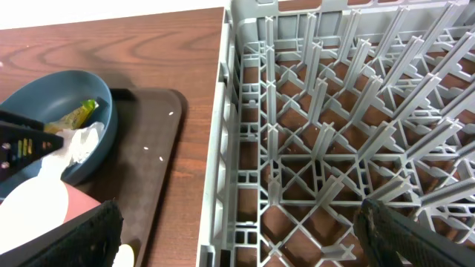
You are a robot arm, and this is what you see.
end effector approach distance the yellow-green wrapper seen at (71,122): 26.2 centimeters
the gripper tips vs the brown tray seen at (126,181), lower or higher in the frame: lower
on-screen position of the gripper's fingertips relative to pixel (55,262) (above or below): above
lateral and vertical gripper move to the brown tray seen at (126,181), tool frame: 14.9 centimeters left and 12.5 centimeters down
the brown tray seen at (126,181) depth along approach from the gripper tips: 19.6 centimeters
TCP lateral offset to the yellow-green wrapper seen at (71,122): 25.0 centimeters left
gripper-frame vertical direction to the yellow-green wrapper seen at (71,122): down
